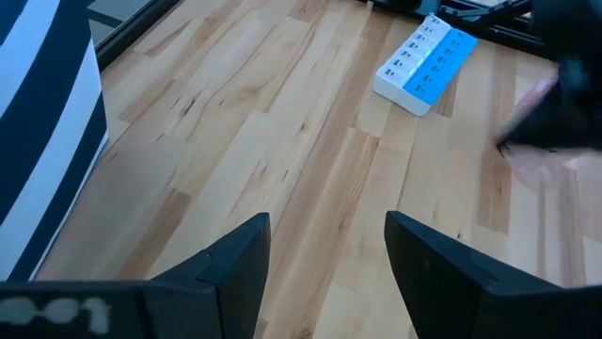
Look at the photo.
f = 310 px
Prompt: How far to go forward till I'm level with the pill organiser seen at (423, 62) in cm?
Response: 38.9 cm

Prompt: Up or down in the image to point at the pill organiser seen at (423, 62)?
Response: up

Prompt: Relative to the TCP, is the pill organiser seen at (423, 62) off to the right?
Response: yes

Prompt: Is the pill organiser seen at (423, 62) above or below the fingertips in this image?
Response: above

